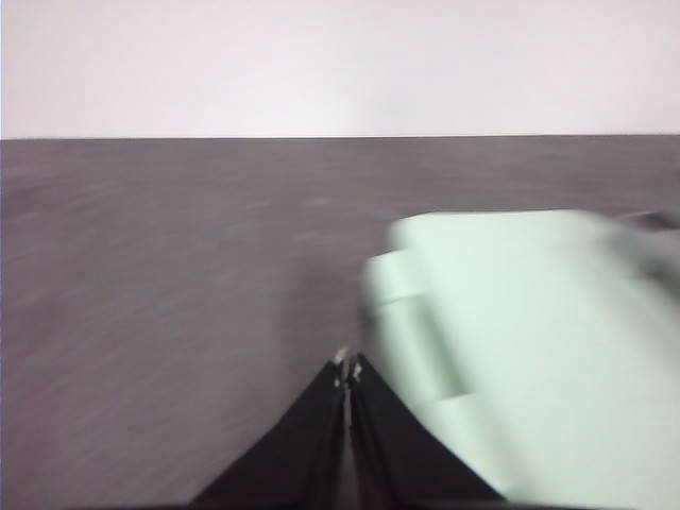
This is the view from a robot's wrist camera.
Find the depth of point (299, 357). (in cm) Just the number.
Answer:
36
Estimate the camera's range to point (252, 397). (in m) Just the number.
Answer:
0.32
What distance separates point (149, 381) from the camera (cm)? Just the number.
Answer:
33
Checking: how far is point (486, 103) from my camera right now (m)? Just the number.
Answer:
0.73
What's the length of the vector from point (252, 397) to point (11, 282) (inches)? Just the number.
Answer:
10
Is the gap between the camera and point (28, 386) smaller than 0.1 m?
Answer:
No.
